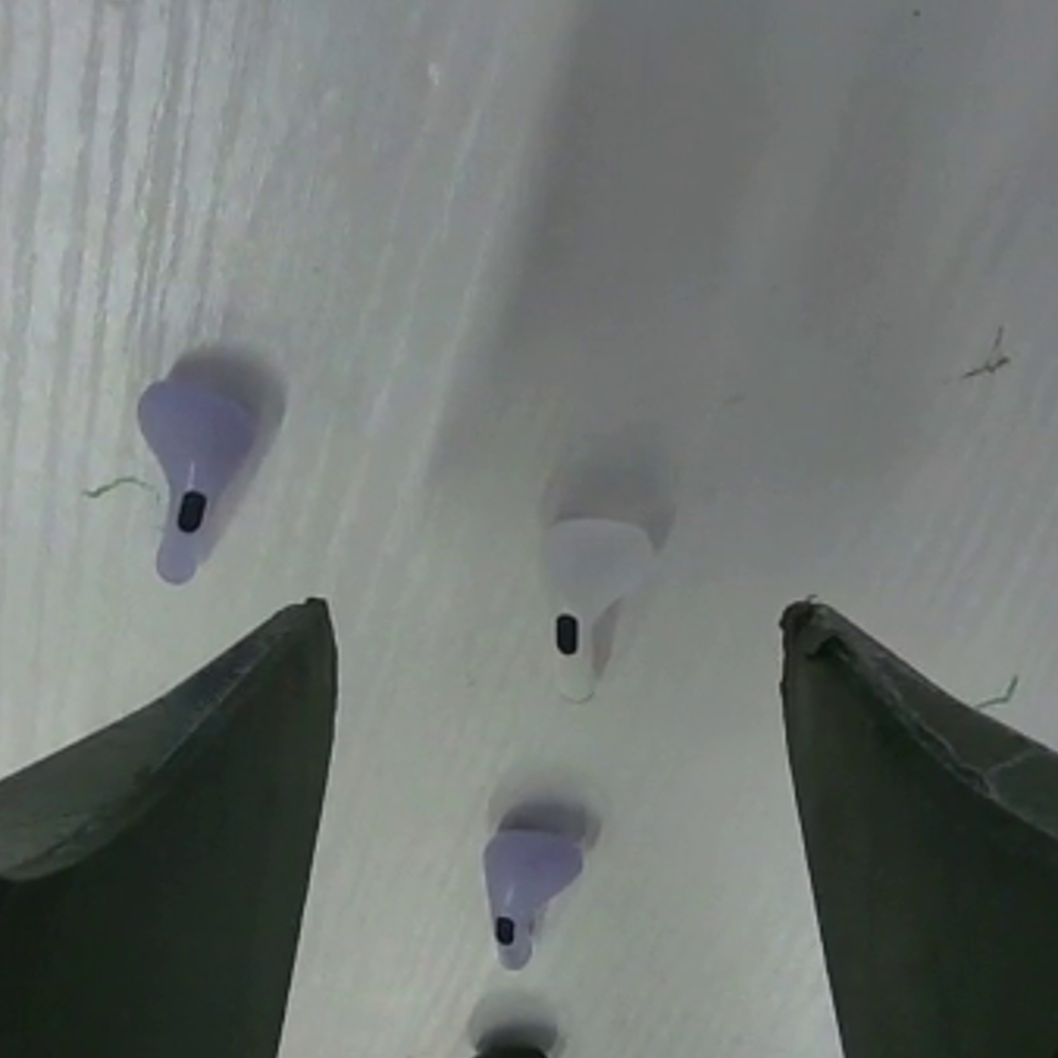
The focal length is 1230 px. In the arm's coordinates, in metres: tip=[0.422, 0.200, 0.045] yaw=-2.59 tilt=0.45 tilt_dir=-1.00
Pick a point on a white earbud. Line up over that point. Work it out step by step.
White earbud: pixel (583, 590)
Where the gripper would land: (560, 512)
Offset right in the picture ≈ 0.004 m
Offset up in the picture ≈ -0.013 m
Picture right, in the arm's axes = (cos(yaw), sin(yaw)) = (cos(-2.59), sin(-2.59)) = (-0.852, -0.524)
Picture up, in the arm's axes = (-sin(yaw), cos(yaw)) = (0.524, -0.852)
Move = offset right * picture right + offset up * picture up = 0.004 * (-0.852, -0.524) + (-0.013) * (0.524, -0.852) = (-0.010, 0.009) m
Goal = tip + move = (0.422, 0.200) + (-0.010, 0.009) = (0.412, 0.209) m
Distance to move = sqrt((-0.010)^2 + 0.009^2) = 0.013 m
Lined up already (within 0.02 m)? 0.013 < 0.02, so yes
